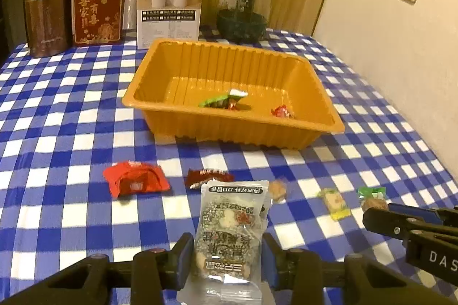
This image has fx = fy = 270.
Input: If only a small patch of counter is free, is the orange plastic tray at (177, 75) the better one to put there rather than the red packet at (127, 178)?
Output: no
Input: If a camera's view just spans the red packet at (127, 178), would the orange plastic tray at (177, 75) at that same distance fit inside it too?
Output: no
